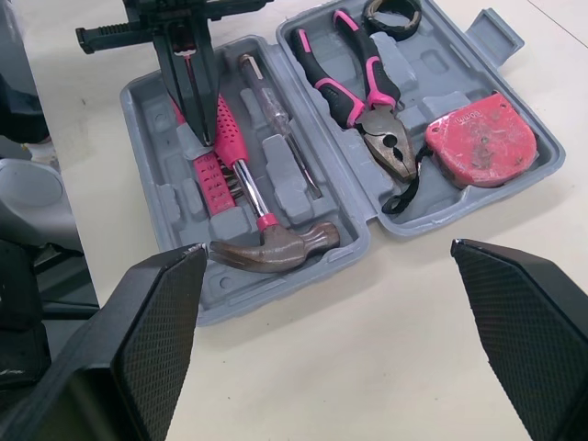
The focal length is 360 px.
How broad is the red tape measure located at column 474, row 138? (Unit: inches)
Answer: 2.4
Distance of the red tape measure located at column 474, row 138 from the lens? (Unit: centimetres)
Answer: 23.0
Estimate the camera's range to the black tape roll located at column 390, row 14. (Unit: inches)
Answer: 11.5
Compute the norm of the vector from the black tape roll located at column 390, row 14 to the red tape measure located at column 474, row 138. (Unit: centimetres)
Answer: 13.5
